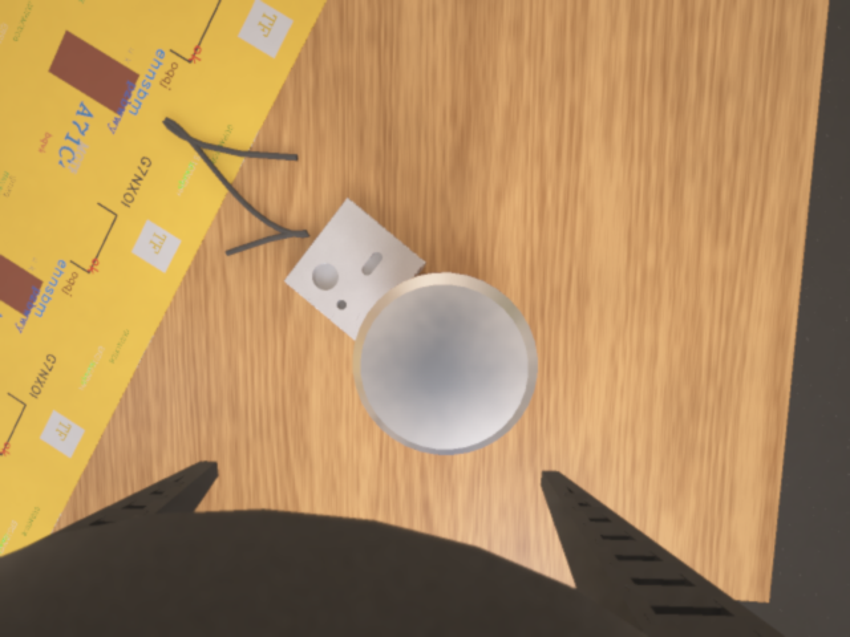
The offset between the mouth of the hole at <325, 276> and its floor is 0.6 cm.
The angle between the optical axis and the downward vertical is 7 deg.
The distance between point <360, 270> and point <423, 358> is 12.5 cm.
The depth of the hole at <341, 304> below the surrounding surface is 0.6 cm.
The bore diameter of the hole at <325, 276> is 1.8 cm.
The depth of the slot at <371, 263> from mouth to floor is 0.4 cm.
